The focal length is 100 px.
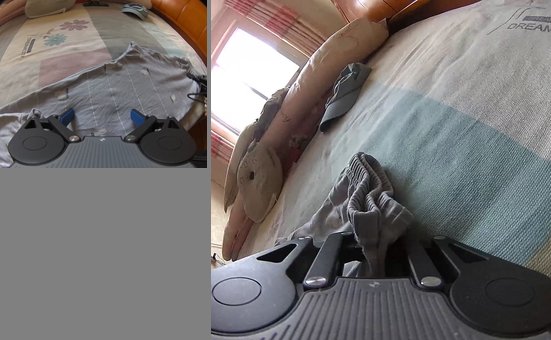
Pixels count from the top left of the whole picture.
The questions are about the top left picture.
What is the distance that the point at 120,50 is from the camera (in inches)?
9.50

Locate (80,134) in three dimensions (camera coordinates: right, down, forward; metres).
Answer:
(-0.034, 0.072, 0.133)

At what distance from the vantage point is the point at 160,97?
0.614 ft

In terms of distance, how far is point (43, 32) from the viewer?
10.02 inches

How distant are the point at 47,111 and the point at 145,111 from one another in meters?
0.177

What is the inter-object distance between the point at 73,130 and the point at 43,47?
0.763 ft

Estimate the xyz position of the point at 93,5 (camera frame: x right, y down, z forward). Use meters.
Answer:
(-0.057, -0.509, 0.432)

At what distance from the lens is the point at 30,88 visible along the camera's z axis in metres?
0.156

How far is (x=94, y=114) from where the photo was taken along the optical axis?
0.151 m

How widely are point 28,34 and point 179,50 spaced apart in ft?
2.177

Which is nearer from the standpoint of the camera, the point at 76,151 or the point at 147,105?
the point at 76,151

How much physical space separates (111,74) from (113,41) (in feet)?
0.417

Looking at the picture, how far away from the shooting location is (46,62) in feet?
0.637

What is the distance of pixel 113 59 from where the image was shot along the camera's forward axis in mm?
222

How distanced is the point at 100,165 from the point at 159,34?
0.535 metres

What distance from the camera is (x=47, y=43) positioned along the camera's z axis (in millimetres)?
228

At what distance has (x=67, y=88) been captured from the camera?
0.165m

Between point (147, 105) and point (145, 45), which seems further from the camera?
point (145, 45)

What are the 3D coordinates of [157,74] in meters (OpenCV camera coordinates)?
(0.141, -0.032, 0.216)

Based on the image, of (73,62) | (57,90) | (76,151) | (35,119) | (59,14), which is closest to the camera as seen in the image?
(76,151)

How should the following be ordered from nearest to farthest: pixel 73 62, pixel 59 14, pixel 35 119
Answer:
pixel 35 119
pixel 73 62
pixel 59 14

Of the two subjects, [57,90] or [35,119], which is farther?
[57,90]

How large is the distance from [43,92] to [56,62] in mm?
82
